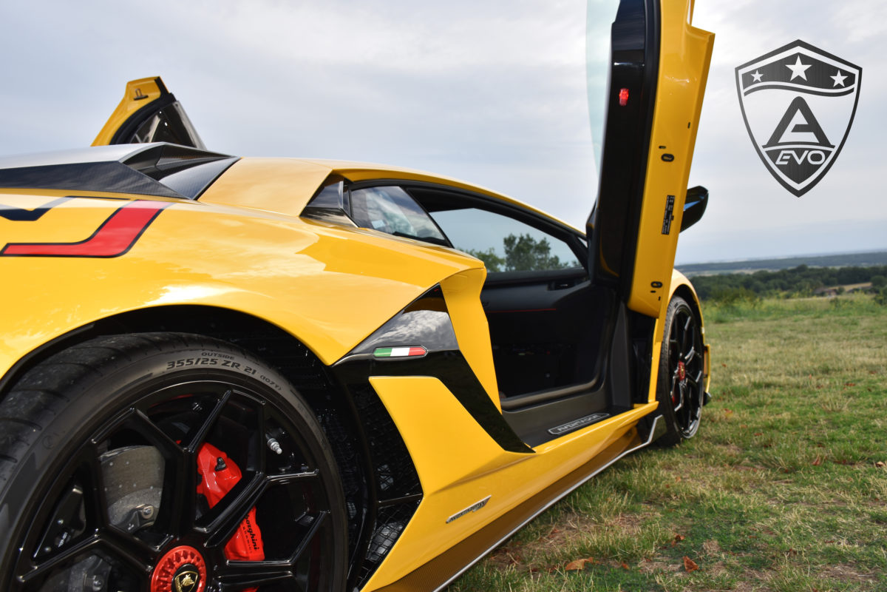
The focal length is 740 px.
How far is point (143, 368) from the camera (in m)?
1.237
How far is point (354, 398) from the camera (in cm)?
148.2
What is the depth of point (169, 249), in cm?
130.1
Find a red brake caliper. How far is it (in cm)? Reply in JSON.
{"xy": [216, 490], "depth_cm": 137.3}
